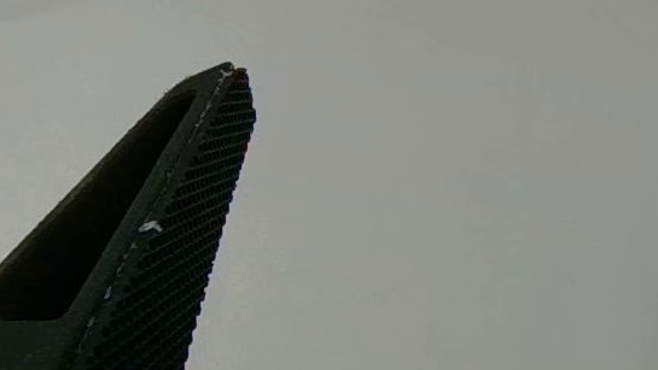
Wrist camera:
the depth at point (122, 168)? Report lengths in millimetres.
about 105 millimetres

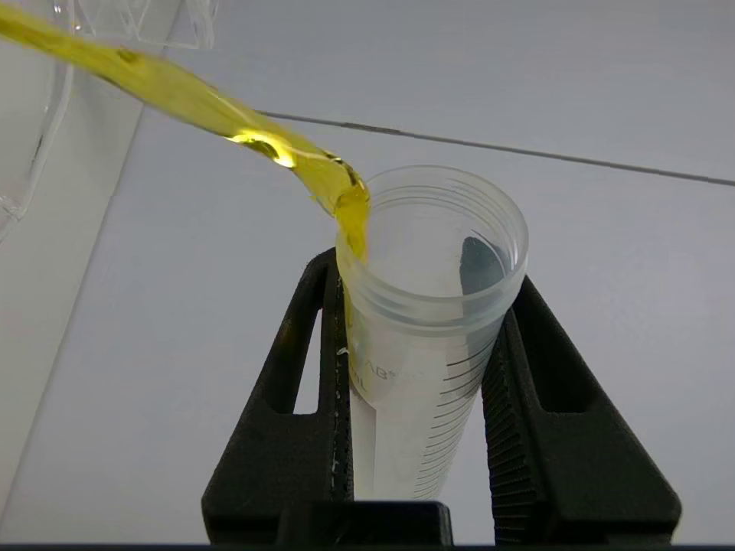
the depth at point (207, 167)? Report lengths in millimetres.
about 358 millimetres

